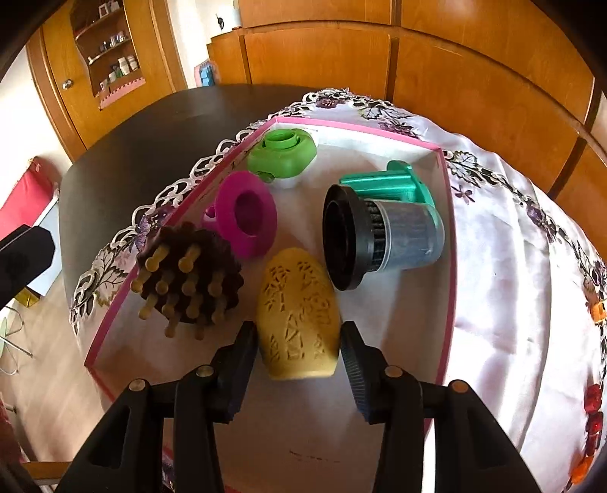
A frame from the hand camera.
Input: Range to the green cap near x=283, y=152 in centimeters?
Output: roughly 16.7 centimeters
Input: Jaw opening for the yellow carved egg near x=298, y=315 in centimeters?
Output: roughly 4.1 centimeters
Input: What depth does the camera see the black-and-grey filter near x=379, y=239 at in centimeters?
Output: roughly 11.2 centimeters
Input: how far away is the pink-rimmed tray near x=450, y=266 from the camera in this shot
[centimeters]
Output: roughly 11.7 centimeters
